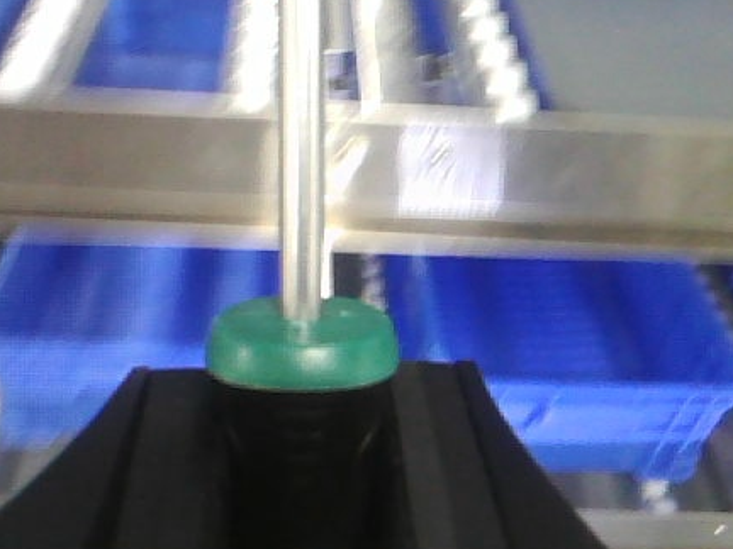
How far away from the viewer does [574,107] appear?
1.815 ft

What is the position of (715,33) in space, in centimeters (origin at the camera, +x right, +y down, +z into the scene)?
(25.4, -17.8, 62.7)

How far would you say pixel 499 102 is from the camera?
0.47 meters

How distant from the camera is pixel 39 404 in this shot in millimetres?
912

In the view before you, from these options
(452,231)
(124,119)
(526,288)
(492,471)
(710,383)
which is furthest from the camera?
(526,288)

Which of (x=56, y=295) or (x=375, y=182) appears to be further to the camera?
(x=56, y=295)

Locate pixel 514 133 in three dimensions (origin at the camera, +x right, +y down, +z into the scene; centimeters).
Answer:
(8.3, -7.9, 47.2)

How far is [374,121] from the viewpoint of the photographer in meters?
0.46

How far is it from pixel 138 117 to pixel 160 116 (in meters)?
0.01

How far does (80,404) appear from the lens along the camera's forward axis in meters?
0.91

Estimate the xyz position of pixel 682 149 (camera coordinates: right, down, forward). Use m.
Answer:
(0.177, -0.071, 0.485)

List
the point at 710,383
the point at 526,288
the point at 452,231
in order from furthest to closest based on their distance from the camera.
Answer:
the point at 526,288 > the point at 710,383 > the point at 452,231

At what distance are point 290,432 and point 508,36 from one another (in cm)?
53.5

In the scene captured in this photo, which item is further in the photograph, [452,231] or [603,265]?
[603,265]

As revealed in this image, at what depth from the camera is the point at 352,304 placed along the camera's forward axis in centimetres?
11.3

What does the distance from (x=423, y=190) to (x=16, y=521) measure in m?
0.42

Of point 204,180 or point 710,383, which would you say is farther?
point 710,383

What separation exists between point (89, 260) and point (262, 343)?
3.520 ft

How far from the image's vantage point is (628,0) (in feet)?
2.14

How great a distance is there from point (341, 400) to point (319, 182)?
1.01 inches

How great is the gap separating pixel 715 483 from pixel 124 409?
990 millimetres

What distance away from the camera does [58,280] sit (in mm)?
1071

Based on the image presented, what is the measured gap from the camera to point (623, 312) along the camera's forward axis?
3.382 ft
